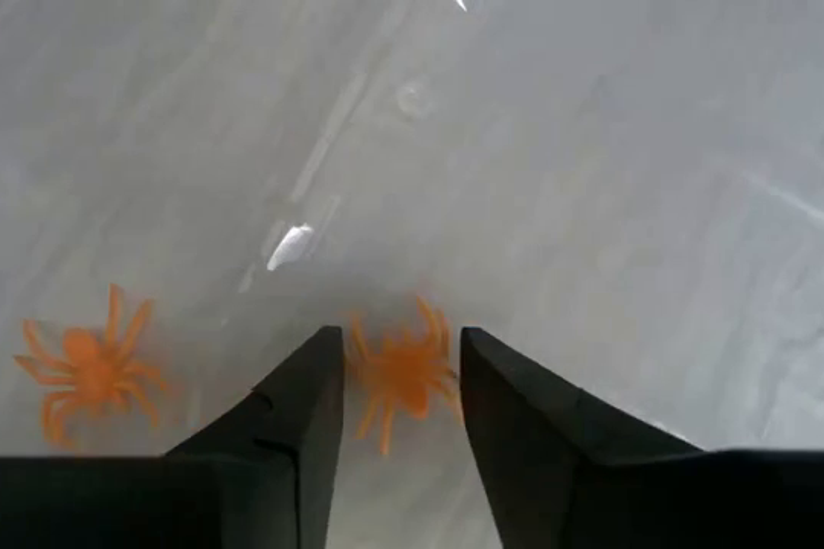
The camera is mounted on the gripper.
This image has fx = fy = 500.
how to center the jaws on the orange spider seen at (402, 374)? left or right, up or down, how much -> 0.1 inches to the left and 0.2 inches down
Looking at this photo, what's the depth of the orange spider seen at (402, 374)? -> 4.4 inches
